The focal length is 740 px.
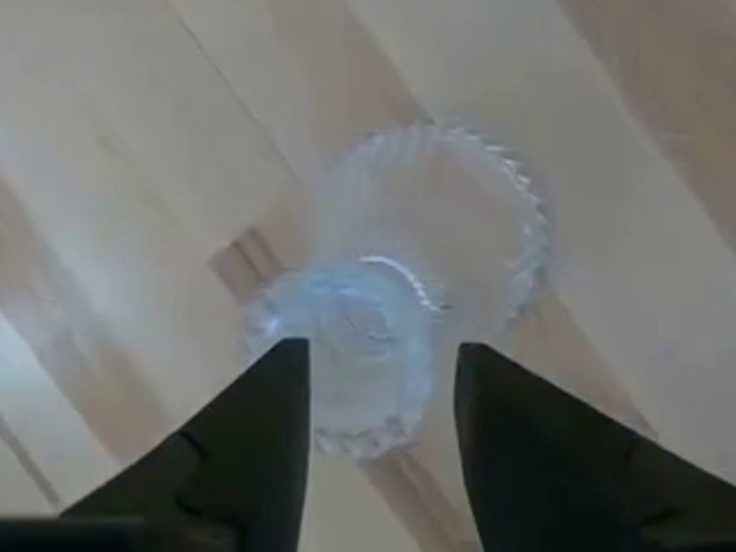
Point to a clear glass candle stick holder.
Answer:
(416, 264)

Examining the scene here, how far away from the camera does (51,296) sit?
0.26m

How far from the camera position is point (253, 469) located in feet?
0.22

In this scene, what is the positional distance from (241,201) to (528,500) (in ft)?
0.53

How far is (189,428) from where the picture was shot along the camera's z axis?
2.99 inches

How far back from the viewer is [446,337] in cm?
21.6

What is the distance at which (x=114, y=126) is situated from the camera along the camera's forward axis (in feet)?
0.75

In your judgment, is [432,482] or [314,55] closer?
[314,55]

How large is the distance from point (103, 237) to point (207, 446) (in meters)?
0.19

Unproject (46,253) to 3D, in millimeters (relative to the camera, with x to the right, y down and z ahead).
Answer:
(-112, -8, 251)

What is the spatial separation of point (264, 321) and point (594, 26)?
0.13 meters

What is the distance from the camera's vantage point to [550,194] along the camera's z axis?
19.6 centimetres

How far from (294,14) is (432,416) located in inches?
4.83

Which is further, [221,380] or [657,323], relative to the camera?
[221,380]

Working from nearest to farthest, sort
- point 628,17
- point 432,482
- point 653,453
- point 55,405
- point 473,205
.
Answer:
1. point 653,453
2. point 628,17
3. point 473,205
4. point 432,482
5. point 55,405

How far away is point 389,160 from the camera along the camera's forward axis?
0.675ft

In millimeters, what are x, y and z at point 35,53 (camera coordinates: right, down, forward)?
(-107, -72, 229)

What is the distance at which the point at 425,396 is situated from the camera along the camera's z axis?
0.22 meters
